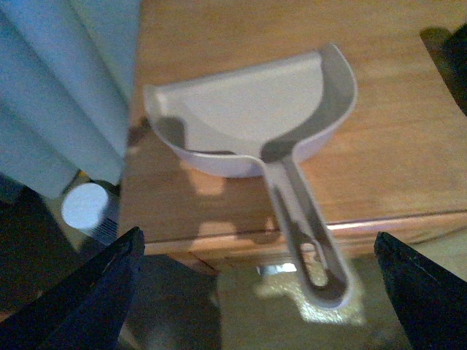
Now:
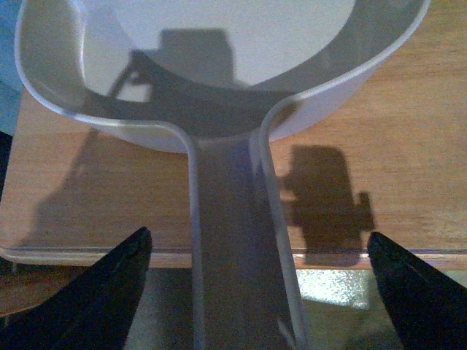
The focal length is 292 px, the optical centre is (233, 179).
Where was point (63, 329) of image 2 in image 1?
on the gripper
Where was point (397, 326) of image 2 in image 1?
on the gripper
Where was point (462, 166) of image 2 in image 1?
[390, 172]
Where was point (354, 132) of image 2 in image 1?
[332, 160]
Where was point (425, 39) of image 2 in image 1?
[362, 110]
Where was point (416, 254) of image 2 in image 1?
[373, 218]
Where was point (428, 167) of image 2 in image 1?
[373, 174]
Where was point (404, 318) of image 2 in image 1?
on the gripper
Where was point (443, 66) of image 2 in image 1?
[373, 124]
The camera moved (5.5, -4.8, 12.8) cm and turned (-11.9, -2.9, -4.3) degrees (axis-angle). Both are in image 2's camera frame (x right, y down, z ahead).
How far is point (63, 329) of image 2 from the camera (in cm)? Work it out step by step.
In image 1: it moves with the camera, so can't triangulate
Depth ≈ 6.0 cm
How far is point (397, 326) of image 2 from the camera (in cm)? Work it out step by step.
In image 1: it moves with the camera, so can't triangulate
Depth ≈ 8.6 cm
